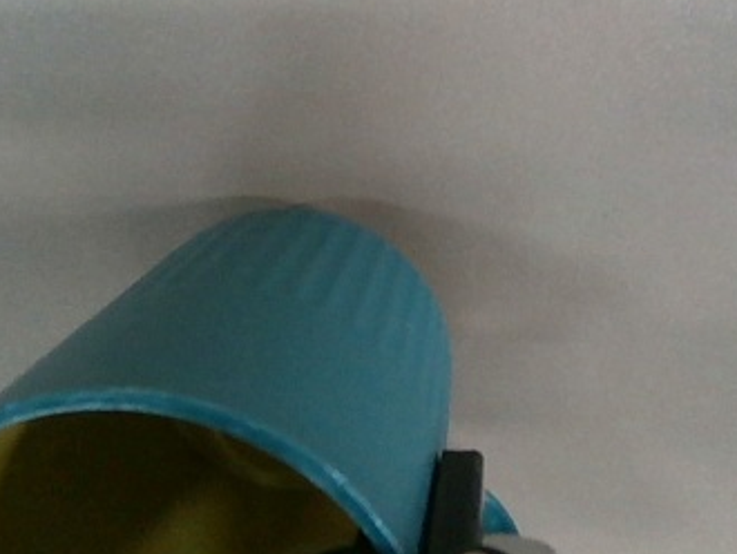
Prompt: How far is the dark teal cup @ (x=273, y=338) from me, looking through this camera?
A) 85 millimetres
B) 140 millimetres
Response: B

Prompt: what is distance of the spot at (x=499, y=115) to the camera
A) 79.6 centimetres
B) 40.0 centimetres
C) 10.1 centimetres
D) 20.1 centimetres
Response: D

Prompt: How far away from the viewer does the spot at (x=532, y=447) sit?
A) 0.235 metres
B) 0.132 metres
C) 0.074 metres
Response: A

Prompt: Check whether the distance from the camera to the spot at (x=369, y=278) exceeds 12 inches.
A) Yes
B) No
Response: B

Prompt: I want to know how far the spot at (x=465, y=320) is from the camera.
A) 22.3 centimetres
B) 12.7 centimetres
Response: A

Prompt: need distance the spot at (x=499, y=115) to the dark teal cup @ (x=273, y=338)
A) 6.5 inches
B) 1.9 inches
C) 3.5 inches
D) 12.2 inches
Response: C

